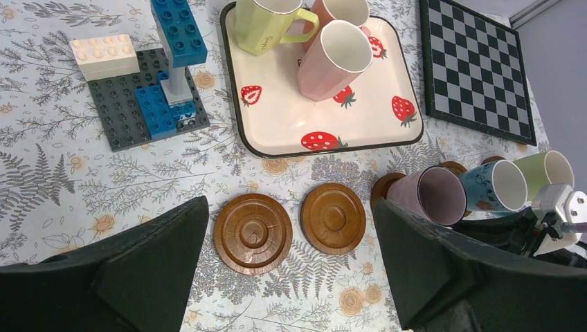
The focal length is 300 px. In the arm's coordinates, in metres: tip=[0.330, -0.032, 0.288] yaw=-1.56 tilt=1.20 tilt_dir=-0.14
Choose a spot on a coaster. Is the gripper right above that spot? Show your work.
Coaster: at (253, 232)
Going straight down, the gripper lands at: (219, 239)
Gap right in the picture ≈ 0.046 m
Gap up in the picture ≈ 0.012 m
Picture right, in the arm's axes = (cos(yaw), sin(yaw)) = (cos(-1.56), sin(-1.56)) = (0.011, -1.000)
Picture up, in the arm's axes = (-sin(yaw), cos(yaw)) = (1.000, 0.011)
Move = gap right × picture right + gap up × picture up = 0.046 × (0.011, -1.000) + 0.012 × (1.000, 0.011) = (0.013, -0.046) m
New position = tip + move = (0.330, -0.032) + (0.013, -0.046) = (0.343, -0.078) m
Length of the move = √(0.013² + (-0.046)²) = 0.048 m
Lined up (within 0.02 m)? 0.048 ≥ 0.02, so no
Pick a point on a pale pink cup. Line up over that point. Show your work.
Pale pink cup: at (351, 57)
Going straight down, the gripper lands at: (219, 239)
Gap right in the picture ≈ 0.160 m
Gap up in the picture ≈ 0.265 m
Picture right, in the arm's axes = (cos(yaw), sin(yaw)) = (cos(-1.56), sin(-1.56)) = (0.011, -1.000)
Picture up, in the arm's axes = (-sin(yaw), cos(yaw)) = (1.000, 0.011)
Move = gap right × picture right + gap up × picture up = 0.160 × (0.011, -1.000) + 0.265 × (1.000, 0.011) = (0.267, -0.157) m
New position = tip + move = (0.330, -0.032) + (0.267, -0.157) = (0.597, -0.189) m
Length of the move = √(0.267² + (-0.157)²) = 0.310 m
Lined up to begin with (within 0.02 m)? 0.310 ≥ 0.02, so no
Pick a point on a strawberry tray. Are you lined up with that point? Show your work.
Strawberry tray: at (292, 126)
Going straight down, the gripper lands at: (219, 239)
Gap right in the picture ≈ 0.100 m
Gap up in the picture ≈ 0.179 m
Picture right, in the arm's axes = (cos(yaw), sin(yaw)) = (cos(-1.56), sin(-1.56)) = (0.011, -1.000)
Picture up, in the arm's axes = (-sin(yaw), cos(yaw)) = (1.000, 0.011)
Move = gap right × picture right + gap up × picture up = 0.100 × (0.011, -1.000) + 0.179 × (1.000, 0.011) = (0.180, -0.098) m
New position = tip + move = (0.330, -0.032) + (0.180, -0.098) = (0.510, -0.130) m
Length of the move = √(0.180² + (-0.098)²) = 0.205 m
Lined up (within 0.02 m)? 0.205 ≥ 0.02, so no
